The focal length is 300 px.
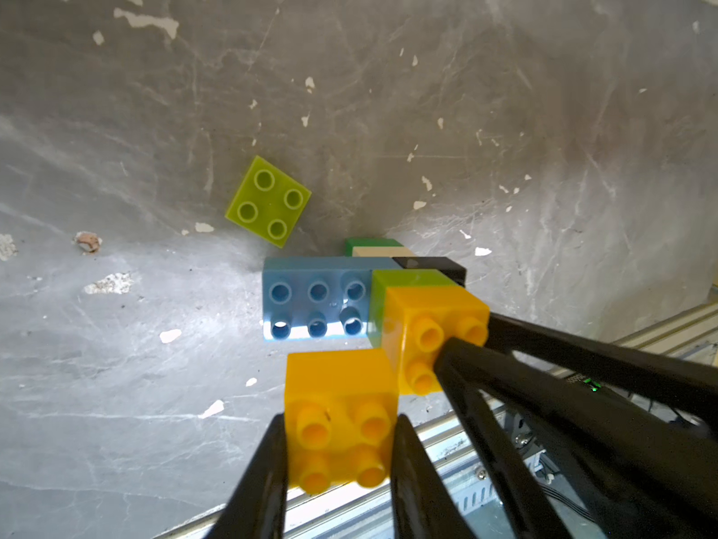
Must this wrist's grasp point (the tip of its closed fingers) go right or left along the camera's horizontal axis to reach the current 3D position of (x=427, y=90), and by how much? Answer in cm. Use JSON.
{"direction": "right", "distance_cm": 4.9}

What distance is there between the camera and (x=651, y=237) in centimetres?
33.6

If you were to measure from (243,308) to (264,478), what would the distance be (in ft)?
0.384

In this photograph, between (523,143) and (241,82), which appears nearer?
(241,82)

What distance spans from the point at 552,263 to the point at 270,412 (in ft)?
0.854

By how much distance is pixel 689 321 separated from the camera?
427mm

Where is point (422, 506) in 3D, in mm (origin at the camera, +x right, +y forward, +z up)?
(13, 64, -45)

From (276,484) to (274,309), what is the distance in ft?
0.235

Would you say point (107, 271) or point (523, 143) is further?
point (523, 143)

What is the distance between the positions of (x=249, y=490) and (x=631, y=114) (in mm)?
361

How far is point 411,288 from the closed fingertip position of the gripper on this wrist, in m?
0.058

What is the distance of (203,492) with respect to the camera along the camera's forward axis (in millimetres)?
196

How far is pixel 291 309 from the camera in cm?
13.6

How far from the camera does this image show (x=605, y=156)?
0.883 feet

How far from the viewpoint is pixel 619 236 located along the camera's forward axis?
0.311m

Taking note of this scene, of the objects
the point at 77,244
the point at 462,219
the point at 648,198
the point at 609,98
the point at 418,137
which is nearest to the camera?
the point at 77,244

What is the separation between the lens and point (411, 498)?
0.069 metres

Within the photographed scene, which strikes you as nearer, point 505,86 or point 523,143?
point 505,86

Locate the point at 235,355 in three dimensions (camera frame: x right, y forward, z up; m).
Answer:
(-0.076, 0.178, -0.049)

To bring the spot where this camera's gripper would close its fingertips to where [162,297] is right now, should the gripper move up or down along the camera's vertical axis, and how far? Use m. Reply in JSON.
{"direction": "up", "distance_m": 0.035}

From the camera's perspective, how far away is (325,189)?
0.568 ft

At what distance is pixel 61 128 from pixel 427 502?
18.1 centimetres

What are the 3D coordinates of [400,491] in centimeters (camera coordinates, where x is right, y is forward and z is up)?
(1.0, 7.9, -5.3)

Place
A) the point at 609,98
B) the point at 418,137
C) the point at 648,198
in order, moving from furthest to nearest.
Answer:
the point at 648,198 > the point at 609,98 > the point at 418,137

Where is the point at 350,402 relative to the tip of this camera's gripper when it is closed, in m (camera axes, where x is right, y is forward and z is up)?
(0.006, -0.012, 0.015)

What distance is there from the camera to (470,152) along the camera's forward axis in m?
0.209

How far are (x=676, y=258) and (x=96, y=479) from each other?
562 millimetres
